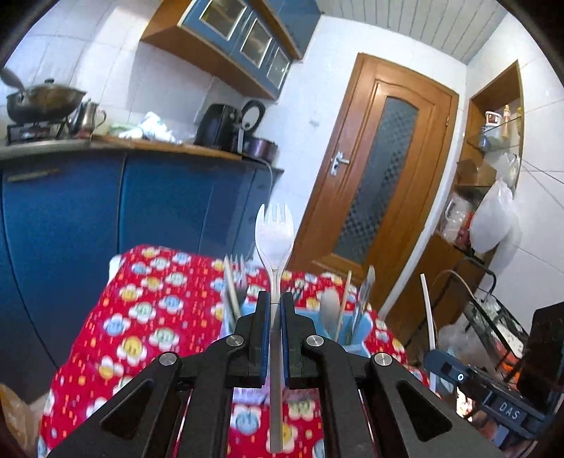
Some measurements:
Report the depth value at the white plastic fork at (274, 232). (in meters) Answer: Looks like 0.142 m.
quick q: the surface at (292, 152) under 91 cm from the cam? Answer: No
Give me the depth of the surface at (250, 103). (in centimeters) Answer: 130.0 cm.
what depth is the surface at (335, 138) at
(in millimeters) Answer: It's about 1386 mm away.
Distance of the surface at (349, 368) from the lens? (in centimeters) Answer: Roughly 6.5 cm.
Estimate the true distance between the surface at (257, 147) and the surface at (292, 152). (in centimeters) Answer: approx 30.2 cm
